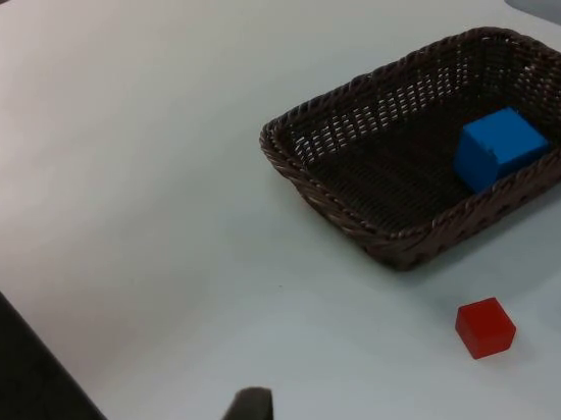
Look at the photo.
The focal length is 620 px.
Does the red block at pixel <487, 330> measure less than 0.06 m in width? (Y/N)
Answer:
Y
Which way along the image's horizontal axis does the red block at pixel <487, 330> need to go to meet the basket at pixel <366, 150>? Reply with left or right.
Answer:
left
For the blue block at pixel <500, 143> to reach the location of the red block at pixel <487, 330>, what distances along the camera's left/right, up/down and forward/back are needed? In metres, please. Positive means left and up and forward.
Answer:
0.031, -0.144, -0.070
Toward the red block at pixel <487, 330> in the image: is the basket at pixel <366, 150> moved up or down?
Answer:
down
